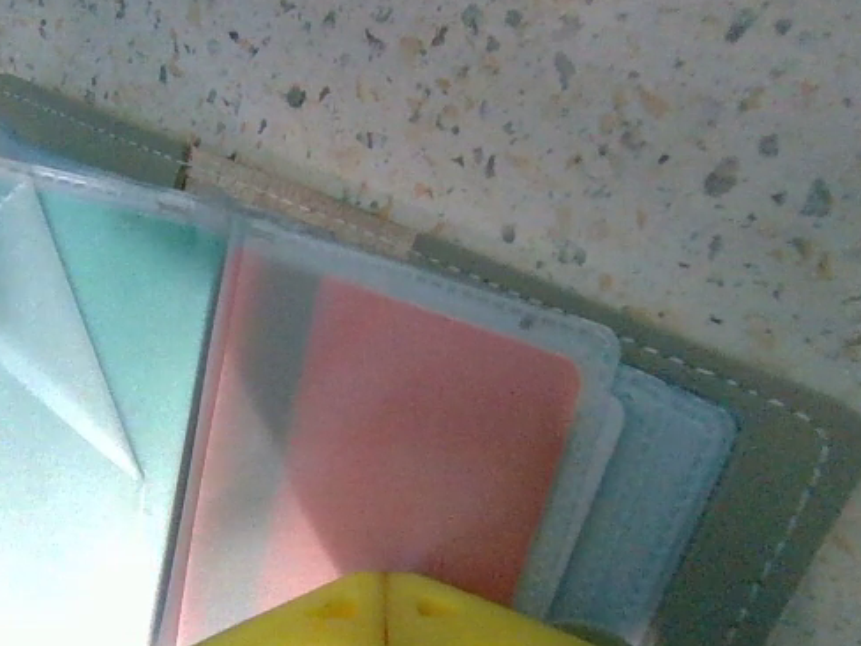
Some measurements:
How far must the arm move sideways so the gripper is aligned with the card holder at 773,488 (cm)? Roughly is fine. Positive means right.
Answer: +4
